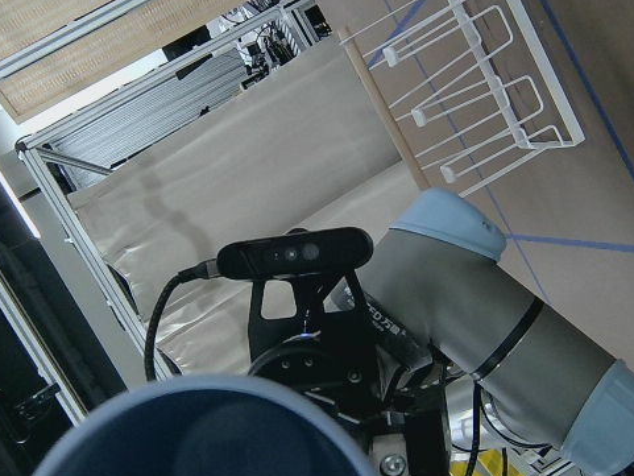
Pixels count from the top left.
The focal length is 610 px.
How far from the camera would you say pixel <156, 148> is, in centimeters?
184.3
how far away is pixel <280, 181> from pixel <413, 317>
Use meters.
1.464
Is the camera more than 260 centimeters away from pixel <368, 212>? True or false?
False
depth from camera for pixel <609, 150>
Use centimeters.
63.7
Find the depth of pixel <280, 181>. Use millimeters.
1860
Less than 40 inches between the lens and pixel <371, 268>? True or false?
True
